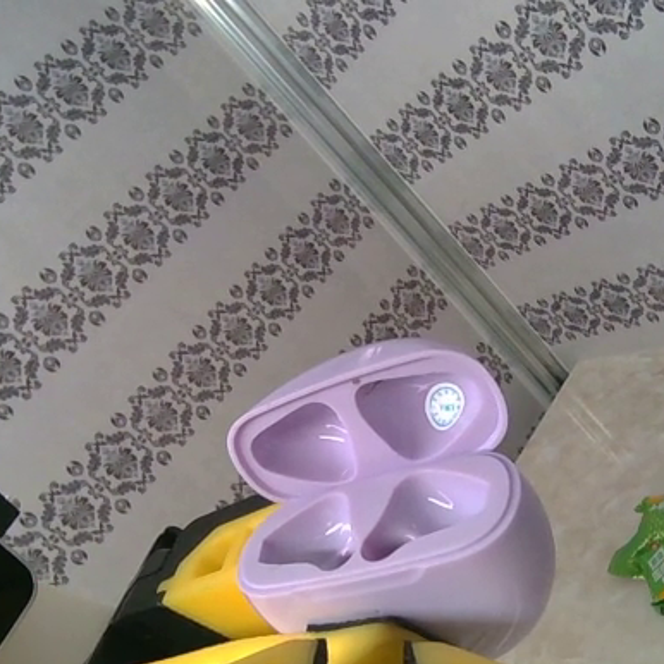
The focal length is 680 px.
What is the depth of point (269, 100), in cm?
73.9
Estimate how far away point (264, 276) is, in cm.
72.7
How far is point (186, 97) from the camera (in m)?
0.695
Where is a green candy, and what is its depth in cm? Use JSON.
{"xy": [659, 558], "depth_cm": 51.5}
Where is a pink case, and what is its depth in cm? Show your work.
Position in the image: (415, 525)
Endpoints: (378, 345), (401, 617)
Span in pixels = √((401 - 378)² + (617 - 345)²) = 273 px
Real span ≈ 4.1 cm
Depth = focal length × real span / span in pixels = 680 × 4.1 / 273 = 10.2 cm
